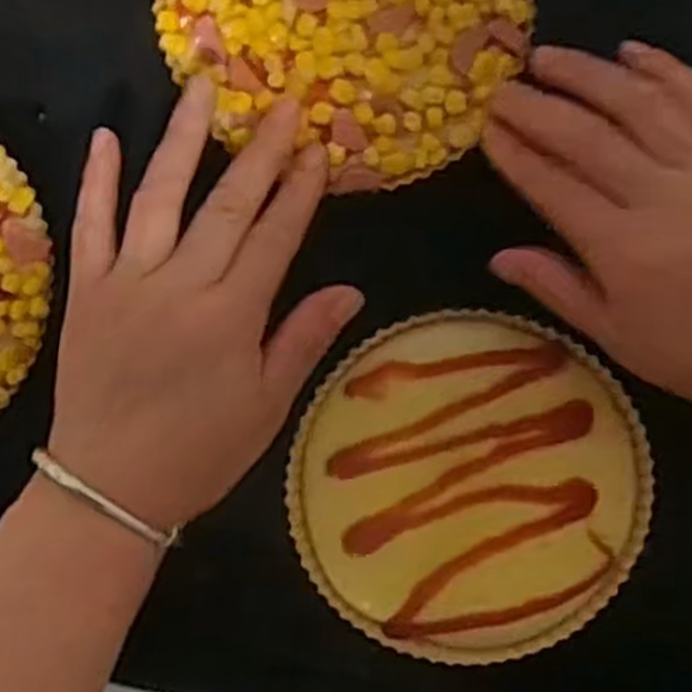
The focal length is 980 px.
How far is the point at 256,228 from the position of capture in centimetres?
37.4

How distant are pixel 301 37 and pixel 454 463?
0.19 m

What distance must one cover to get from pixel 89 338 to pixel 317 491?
4.70 inches

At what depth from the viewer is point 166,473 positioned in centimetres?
35.7

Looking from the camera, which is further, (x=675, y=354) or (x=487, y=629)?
(x=487, y=629)

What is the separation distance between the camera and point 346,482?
1.386 ft

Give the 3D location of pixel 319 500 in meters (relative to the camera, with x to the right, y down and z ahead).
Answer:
(-0.011, 0.067, 0.424)

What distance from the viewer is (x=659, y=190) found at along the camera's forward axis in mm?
342

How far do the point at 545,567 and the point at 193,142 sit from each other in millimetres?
227

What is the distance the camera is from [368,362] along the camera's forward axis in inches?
16.31

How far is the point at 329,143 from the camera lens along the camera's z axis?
0.40m

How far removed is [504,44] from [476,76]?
0.02 meters

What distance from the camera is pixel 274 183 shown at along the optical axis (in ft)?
1.25

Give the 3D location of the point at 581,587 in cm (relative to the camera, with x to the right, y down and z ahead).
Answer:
(10.0, 10.3, 41.7)

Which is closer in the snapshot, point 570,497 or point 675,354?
point 675,354

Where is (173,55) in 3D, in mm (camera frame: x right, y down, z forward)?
(-69, -117, 395)

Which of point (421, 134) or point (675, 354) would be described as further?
point (421, 134)

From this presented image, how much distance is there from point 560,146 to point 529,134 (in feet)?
0.04

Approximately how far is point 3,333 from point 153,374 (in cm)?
10.1

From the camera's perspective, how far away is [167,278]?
1.189ft

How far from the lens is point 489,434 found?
0.42 m
